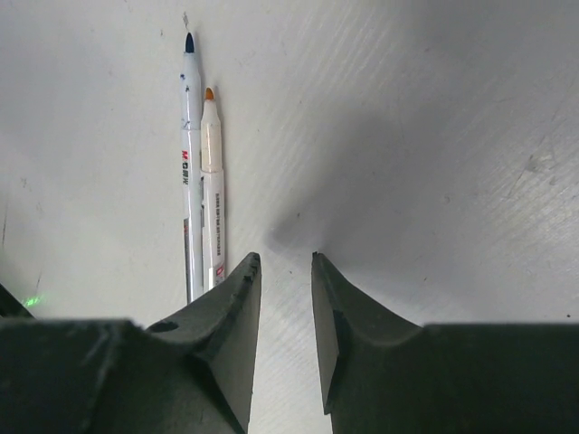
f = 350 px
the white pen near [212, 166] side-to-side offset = left 1.3 in
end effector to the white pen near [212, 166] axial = 1.3 in
